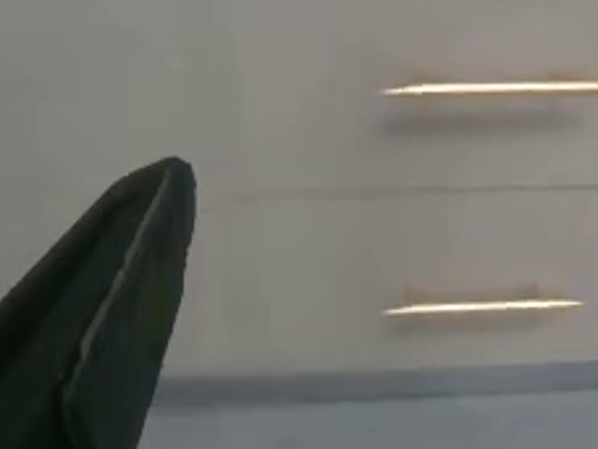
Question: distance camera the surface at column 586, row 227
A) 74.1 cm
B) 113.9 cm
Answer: A) 74.1 cm

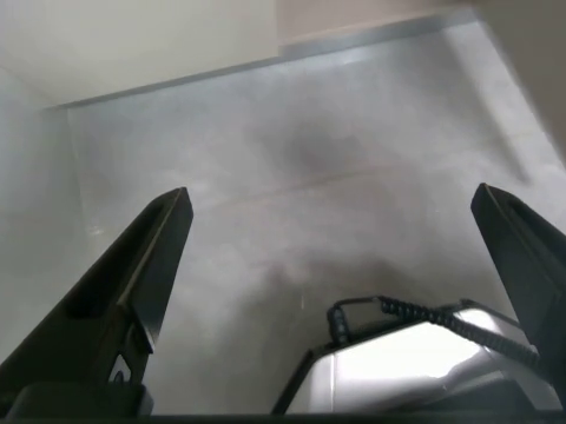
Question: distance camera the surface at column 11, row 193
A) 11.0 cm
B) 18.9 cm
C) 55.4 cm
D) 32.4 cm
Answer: C) 55.4 cm

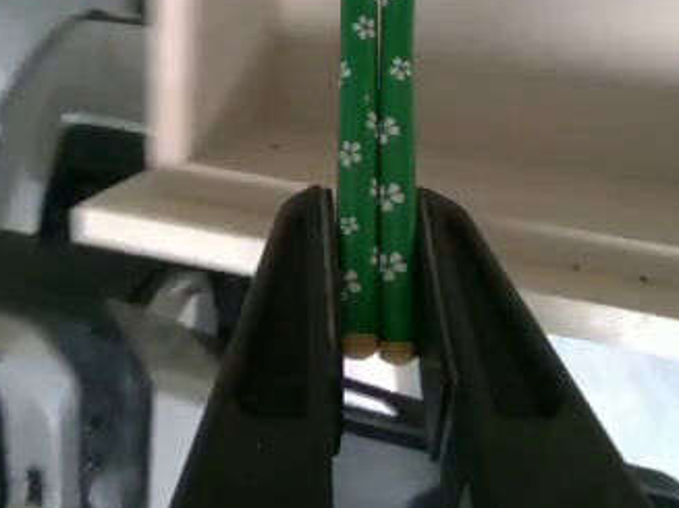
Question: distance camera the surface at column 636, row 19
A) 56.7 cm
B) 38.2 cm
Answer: B) 38.2 cm

